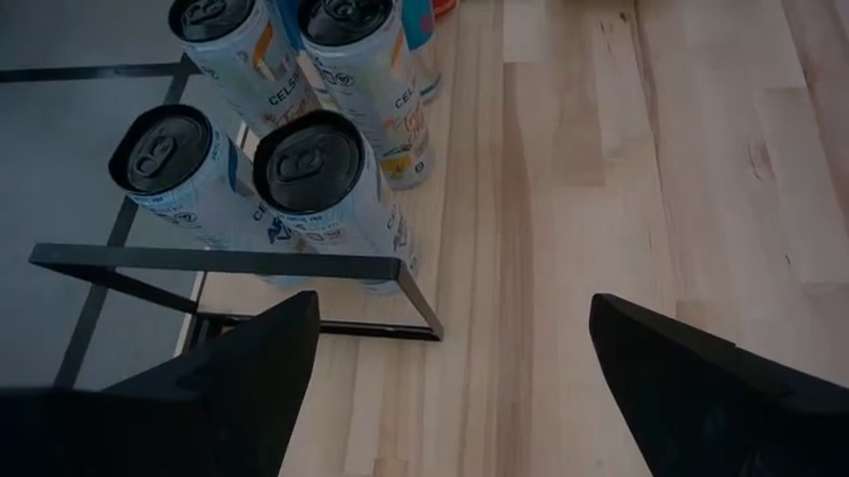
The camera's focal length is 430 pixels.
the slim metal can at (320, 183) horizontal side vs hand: Left.
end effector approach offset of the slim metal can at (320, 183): 92 mm.
